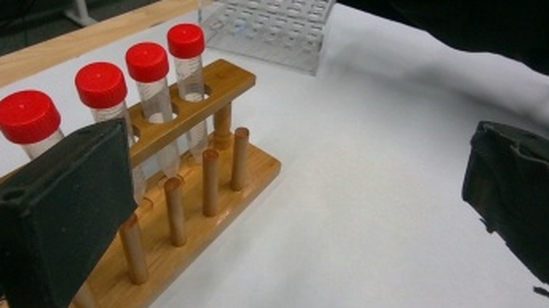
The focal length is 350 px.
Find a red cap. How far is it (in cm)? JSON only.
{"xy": [26, 115], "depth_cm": 13.2}
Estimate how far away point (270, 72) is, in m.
0.421
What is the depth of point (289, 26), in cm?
39.4
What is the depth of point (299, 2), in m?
0.420
